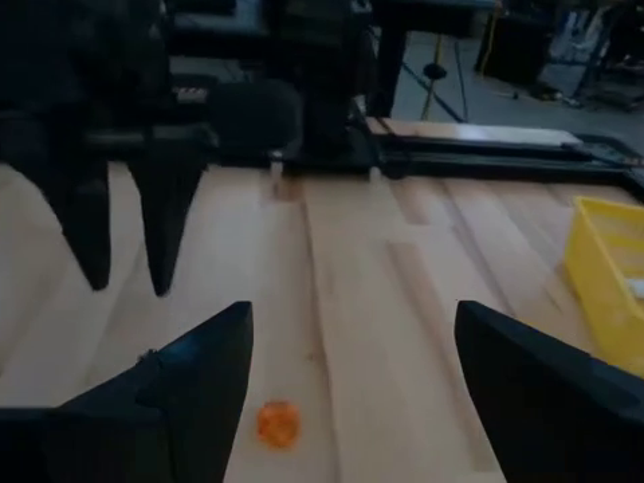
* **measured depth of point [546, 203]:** 47.6 cm
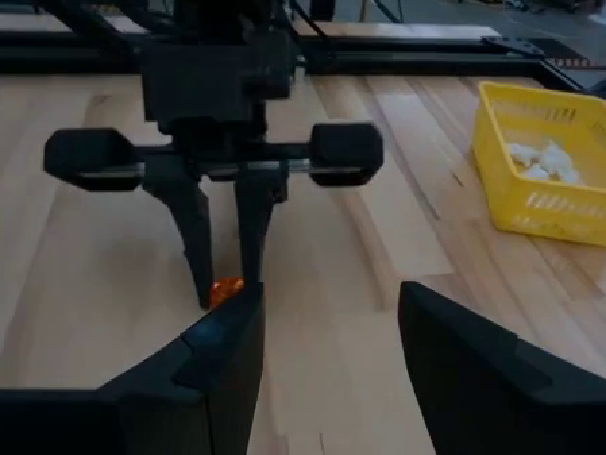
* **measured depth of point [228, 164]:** 25.1 cm
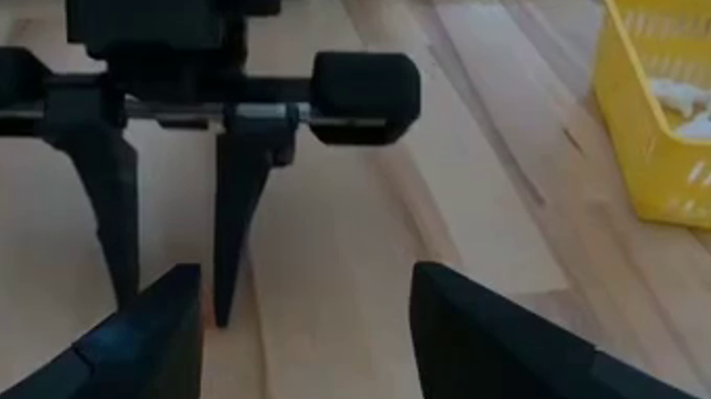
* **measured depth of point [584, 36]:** 48.4 cm
